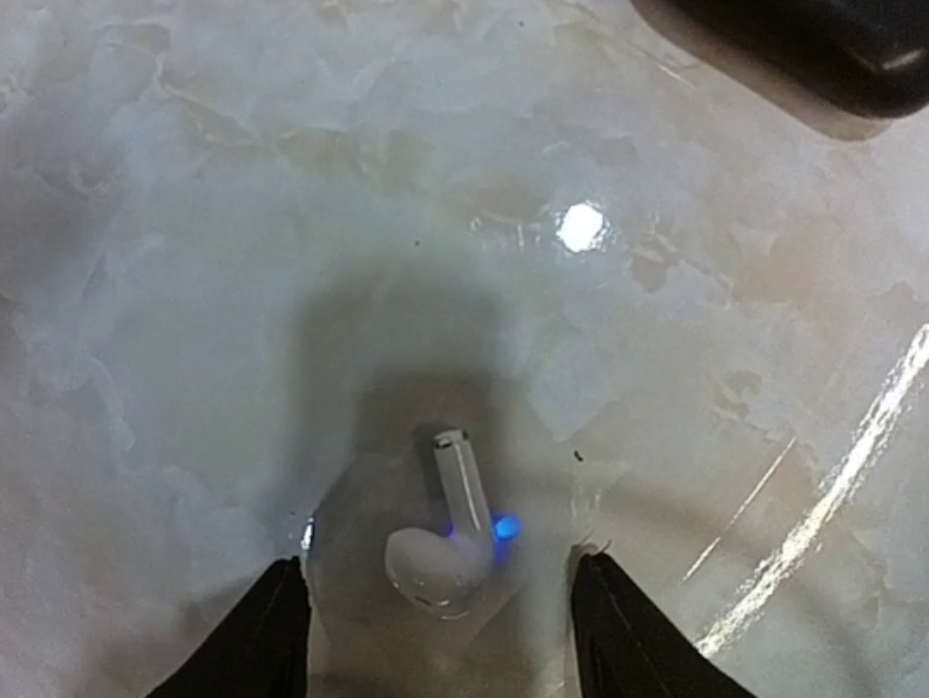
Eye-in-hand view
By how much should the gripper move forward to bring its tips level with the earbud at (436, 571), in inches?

0.2

